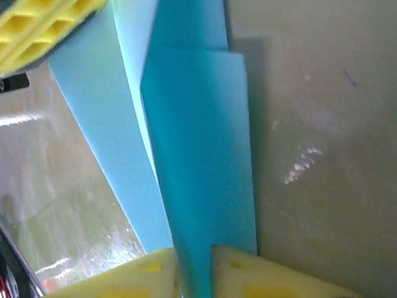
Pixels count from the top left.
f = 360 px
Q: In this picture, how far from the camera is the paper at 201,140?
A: 8.9 centimetres
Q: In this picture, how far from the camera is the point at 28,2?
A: 8.0 centimetres
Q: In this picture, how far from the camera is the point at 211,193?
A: 9.1 centimetres
